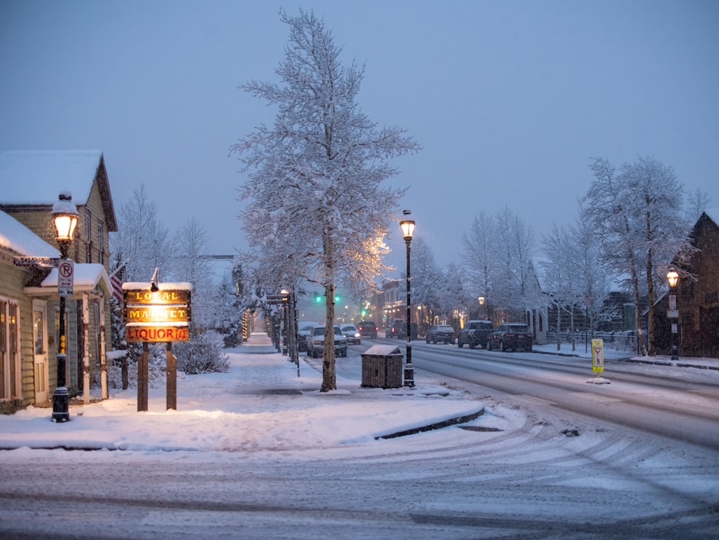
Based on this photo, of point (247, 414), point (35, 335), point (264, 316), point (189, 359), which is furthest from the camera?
point (264, 316)

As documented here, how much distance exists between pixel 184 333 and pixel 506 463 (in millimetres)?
7791

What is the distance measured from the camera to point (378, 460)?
373 inches

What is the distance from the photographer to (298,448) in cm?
1040

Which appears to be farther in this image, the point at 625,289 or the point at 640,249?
the point at 625,289

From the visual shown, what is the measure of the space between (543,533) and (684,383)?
55.0 ft

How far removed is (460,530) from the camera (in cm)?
612

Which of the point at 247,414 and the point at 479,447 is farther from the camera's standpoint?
the point at 247,414

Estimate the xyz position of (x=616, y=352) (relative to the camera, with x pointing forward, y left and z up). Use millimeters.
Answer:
(40917, -15206, -4877)

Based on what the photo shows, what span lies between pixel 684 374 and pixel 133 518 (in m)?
22.8

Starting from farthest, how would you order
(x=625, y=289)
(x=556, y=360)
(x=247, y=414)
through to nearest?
(x=625, y=289) → (x=556, y=360) → (x=247, y=414)

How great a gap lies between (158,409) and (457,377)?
11549 millimetres

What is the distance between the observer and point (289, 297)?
2932 cm

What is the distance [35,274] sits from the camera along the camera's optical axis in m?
16.2

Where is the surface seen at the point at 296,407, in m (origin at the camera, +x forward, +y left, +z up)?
(14.84, 1.34, -2.92)

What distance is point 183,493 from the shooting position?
7556 millimetres

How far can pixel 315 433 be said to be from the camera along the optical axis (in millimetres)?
11353

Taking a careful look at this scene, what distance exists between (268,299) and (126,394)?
38.8 feet

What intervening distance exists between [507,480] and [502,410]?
6.98 metres

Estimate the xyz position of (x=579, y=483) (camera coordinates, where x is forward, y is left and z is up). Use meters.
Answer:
(7.91, -2.51, -2.44)

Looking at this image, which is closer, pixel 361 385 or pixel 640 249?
pixel 361 385

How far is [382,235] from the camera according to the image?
1866 cm

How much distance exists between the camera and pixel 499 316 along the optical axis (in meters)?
65.1
